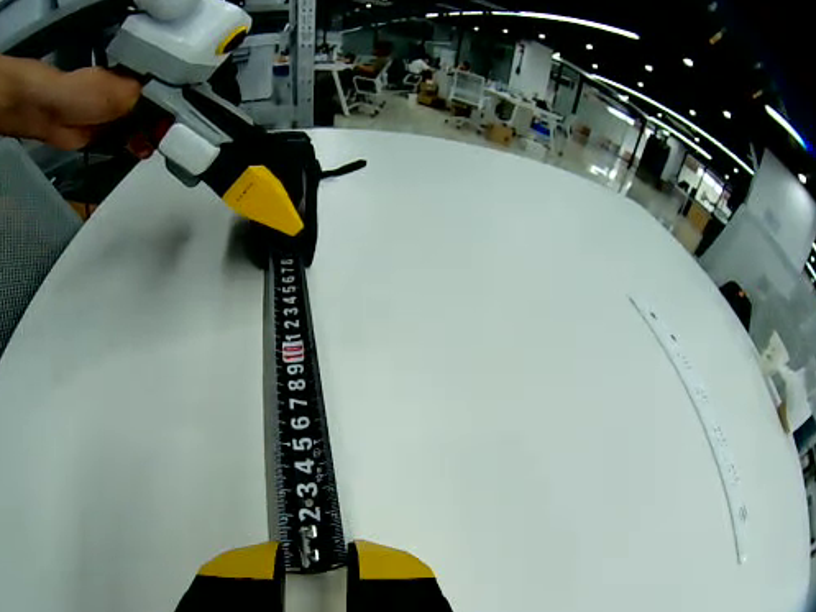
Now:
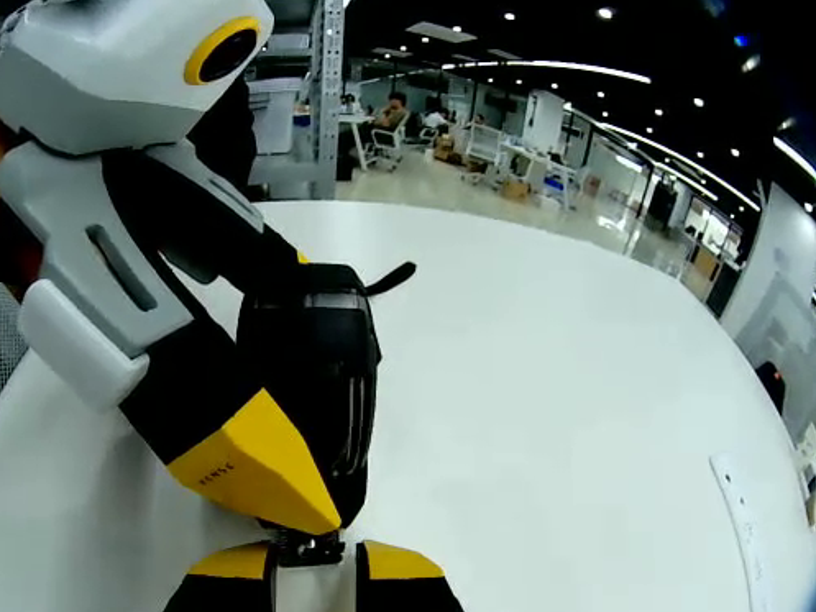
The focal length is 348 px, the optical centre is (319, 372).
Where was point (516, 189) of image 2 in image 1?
[500, 132]
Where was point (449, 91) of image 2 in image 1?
[433, 38]
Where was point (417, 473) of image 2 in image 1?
[352, 249]
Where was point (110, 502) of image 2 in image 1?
[158, 276]
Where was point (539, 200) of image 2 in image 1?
[525, 144]
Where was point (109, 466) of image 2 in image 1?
[156, 262]
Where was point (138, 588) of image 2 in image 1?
[175, 309]
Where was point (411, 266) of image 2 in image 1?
[364, 161]
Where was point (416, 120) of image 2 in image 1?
[398, 66]
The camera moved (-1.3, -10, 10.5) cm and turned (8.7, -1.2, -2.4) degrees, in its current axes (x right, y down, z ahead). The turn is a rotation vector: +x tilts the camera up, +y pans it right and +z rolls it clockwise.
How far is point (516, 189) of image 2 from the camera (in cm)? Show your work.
Match in image 1: (500, 132)
Lens distortion: too large to triangulate
Estimated depth ≈ 325.8 cm
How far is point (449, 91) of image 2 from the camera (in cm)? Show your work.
Match in image 1: (433, 38)
Lens distortion: too large to triangulate
Estimated depth ≈ 363.3 cm
